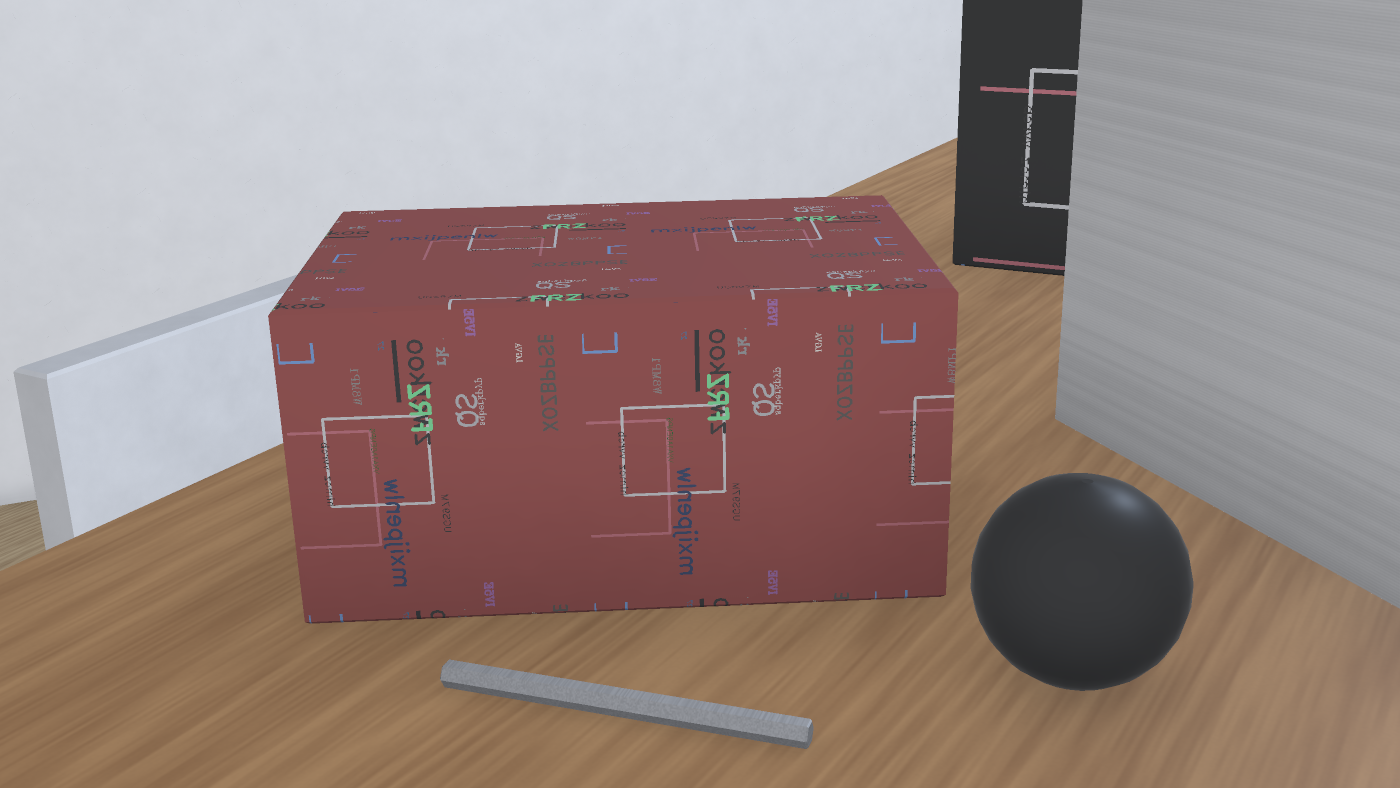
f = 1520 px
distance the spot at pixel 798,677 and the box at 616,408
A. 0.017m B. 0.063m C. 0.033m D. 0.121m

B

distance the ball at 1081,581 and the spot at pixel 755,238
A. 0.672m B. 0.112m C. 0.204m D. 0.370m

B

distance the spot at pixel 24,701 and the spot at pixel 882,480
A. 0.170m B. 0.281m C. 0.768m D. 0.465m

A

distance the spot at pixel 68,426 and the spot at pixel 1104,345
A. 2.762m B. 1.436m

B

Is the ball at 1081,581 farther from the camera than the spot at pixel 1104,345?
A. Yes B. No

B

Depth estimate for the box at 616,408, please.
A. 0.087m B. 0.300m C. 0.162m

B

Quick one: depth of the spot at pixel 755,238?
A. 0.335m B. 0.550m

A

